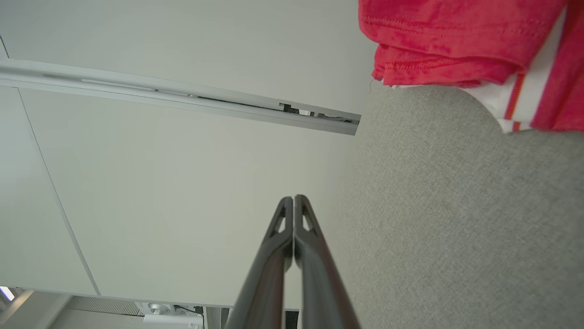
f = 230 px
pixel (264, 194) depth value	0.706 meters
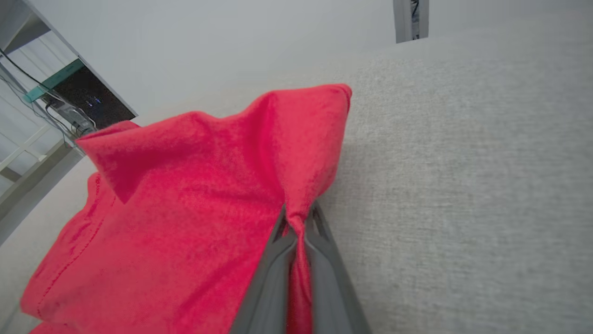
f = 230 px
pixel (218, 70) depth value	0.623 meters
